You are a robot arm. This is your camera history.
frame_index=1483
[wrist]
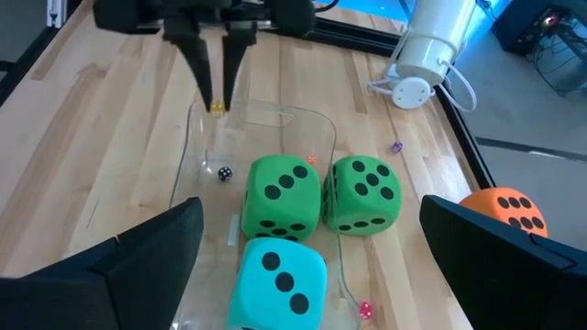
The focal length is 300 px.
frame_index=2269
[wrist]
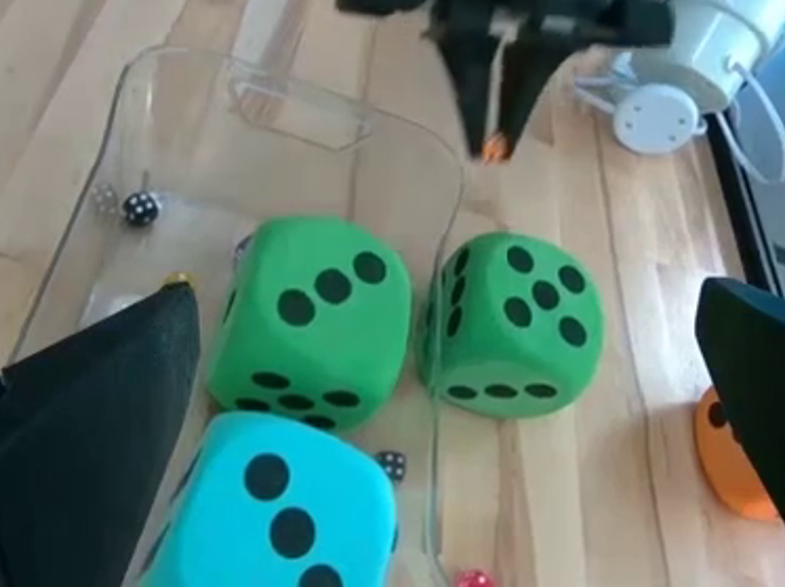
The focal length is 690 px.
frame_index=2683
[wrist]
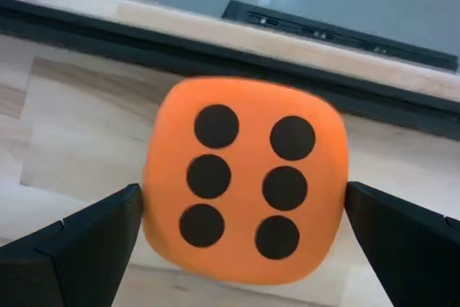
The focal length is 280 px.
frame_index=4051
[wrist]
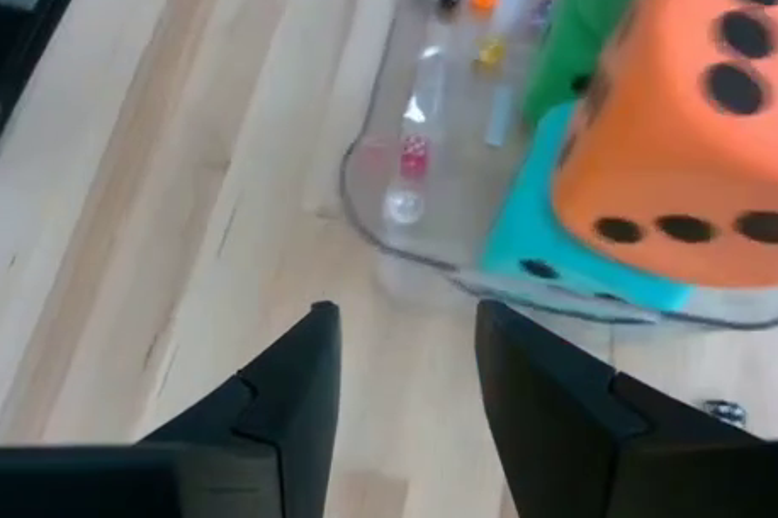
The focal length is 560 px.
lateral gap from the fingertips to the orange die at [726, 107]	right: 8.2cm
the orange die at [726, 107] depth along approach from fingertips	4.8cm
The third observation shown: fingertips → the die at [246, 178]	1.1cm
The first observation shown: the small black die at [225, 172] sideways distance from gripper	left: 9.7cm
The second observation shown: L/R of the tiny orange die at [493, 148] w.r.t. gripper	right
